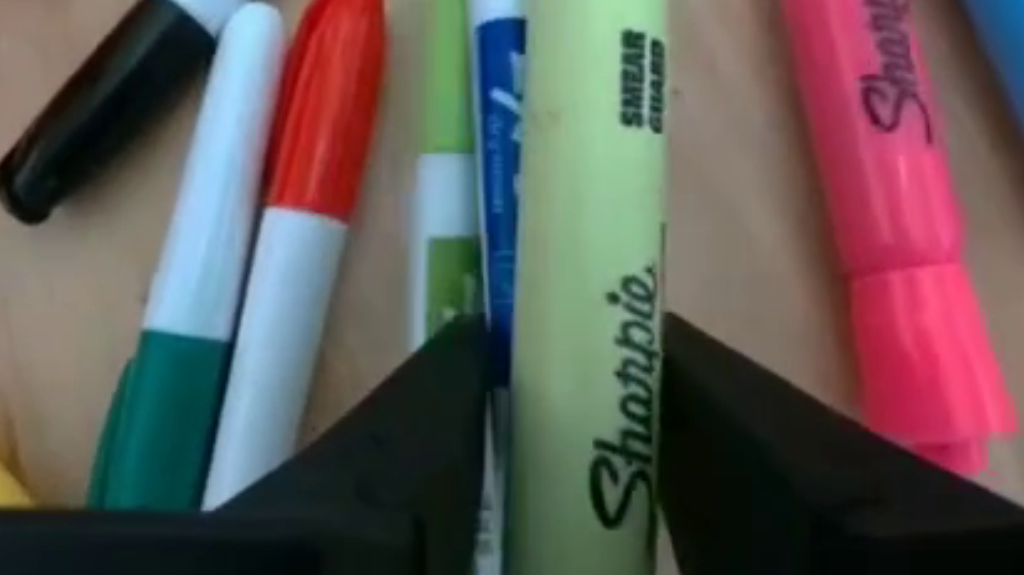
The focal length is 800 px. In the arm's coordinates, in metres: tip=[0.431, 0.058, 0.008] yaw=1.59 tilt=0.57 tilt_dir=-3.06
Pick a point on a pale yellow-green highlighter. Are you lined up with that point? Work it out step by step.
Pale yellow-green highlighter: pixel (586, 229)
Spot straight below the gripper: (555, 341)
Gap right in the picture ≈ 0.002 m
Gap up in the picture ≈ 0.010 m
Picture right, in the arm's axes = (cos(yaw), sin(yaw)) = (cos(1.59), sin(1.59)) = (-0.019, 1.000)
Picture up, in the arm's axes = (-sin(yaw), cos(yaw)) = (-1.000, -0.019)
Move = gap right · picture right + gap up · picture up = 0.002 · (-0.019, 1.000) + 0.010 · (-1.000, -0.019) = (-0.010, 0.002) m
Target = tip + move = (0.431, 0.058) + (-0.010, 0.002) = (0.421, 0.060) m
Length of the move = √((-0.010)² + 0.002²) = 0.010 m
Lined up (within 0.02 m)? 0.010 < 0.02, so yes
